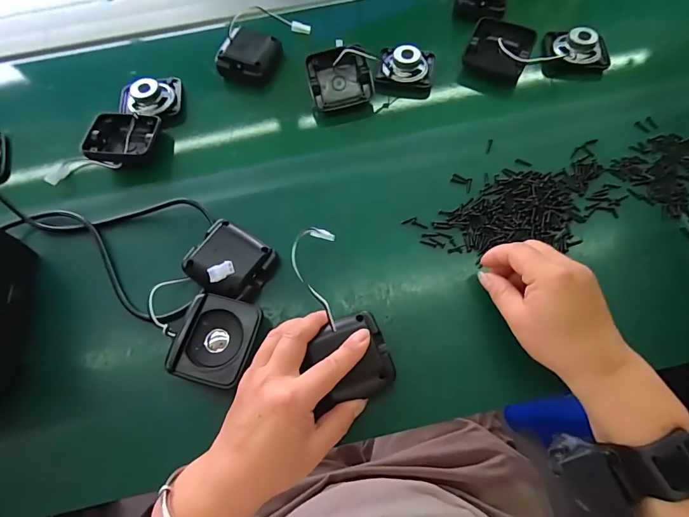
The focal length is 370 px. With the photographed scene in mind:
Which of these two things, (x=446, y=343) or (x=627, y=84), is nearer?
(x=446, y=343)

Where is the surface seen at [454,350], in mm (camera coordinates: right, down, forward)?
(95, 79, 320)

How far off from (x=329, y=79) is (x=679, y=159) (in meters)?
0.390

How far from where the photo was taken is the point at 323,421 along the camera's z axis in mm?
276

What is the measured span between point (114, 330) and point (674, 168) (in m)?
0.617

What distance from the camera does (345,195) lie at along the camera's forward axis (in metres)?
0.430

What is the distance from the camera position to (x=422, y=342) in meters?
0.326

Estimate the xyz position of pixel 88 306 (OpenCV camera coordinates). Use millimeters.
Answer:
(-268, 50, 393)

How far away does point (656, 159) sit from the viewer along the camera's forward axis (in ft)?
1.291

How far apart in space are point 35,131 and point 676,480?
2.358 feet

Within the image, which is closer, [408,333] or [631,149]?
[408,333]

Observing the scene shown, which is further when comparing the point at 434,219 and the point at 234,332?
the point at 434,219

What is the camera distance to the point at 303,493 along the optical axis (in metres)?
0.436

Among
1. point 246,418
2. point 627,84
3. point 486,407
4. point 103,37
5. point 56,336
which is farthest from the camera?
point 103,37

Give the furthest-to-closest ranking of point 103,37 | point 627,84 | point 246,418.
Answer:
point 103,37, point 627,84, point 246,418

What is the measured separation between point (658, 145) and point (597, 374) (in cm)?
30.0

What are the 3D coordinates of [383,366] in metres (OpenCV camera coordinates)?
(0.031, 0.086, 0.300)

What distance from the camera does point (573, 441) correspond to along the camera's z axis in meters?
0.265

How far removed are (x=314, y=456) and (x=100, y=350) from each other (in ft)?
0.915

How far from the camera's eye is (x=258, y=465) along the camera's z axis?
24.4 cm

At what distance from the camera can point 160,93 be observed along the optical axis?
1.486ft

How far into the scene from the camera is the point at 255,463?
0.244m

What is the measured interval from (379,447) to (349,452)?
0.225 ft
